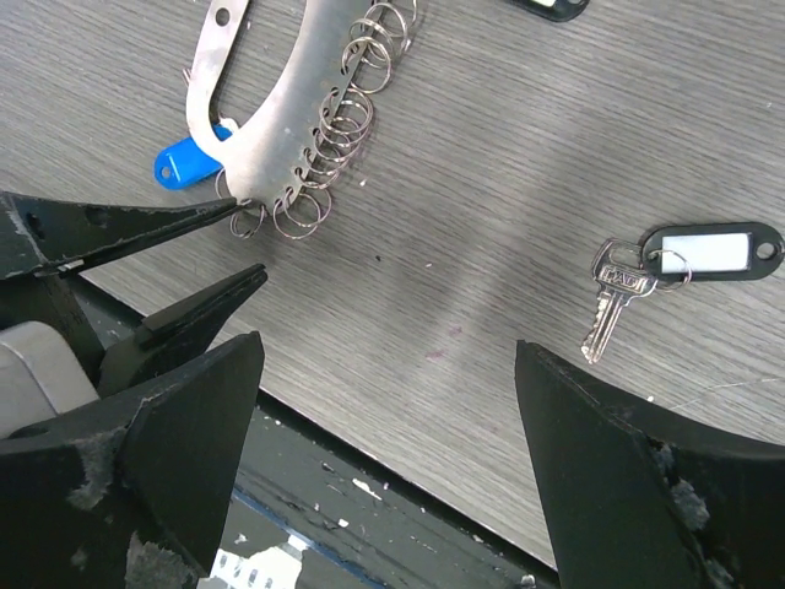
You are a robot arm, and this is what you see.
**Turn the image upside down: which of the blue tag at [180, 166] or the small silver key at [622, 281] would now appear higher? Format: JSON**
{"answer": "the small silver key"}

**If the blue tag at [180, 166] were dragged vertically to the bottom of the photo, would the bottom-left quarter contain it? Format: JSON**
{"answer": "yes"}

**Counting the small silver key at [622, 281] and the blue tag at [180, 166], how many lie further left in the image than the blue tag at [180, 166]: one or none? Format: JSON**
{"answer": "none"}

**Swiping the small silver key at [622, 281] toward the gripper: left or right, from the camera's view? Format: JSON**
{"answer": "left"}

